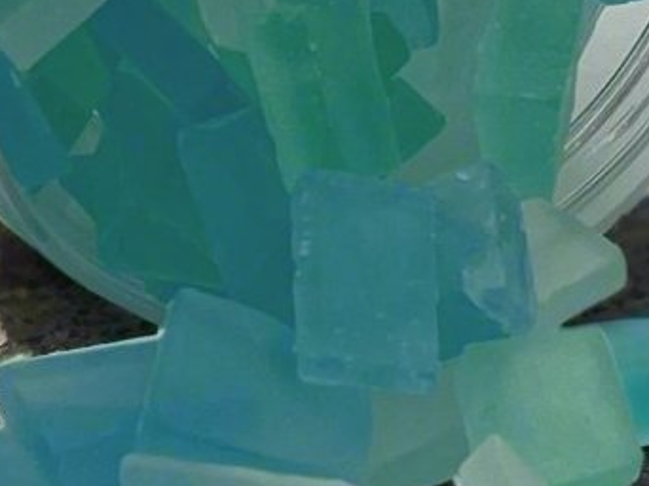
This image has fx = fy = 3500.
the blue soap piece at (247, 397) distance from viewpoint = 10 in
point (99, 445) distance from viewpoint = 10 in
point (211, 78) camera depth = 10 in
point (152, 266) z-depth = 10 in
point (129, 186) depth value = 10 in
